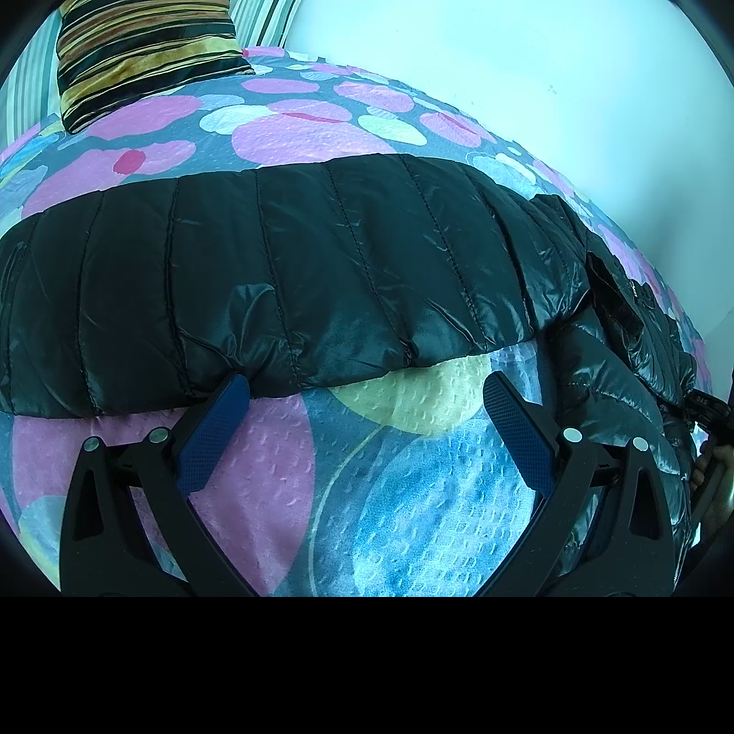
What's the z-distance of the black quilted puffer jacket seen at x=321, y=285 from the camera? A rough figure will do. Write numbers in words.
Thirteen centimetres
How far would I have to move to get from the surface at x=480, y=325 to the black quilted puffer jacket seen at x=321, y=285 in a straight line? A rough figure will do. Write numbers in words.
Nine centimetres
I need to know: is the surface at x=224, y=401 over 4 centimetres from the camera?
Yes
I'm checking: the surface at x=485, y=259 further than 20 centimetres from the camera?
No
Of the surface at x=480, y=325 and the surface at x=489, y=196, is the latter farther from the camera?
Yes
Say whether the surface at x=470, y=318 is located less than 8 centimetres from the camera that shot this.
No
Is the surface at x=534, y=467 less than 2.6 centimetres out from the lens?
No
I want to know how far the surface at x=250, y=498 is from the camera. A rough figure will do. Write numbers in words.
Seven centimetres
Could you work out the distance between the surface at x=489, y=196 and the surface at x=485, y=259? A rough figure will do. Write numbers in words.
Six centimetres
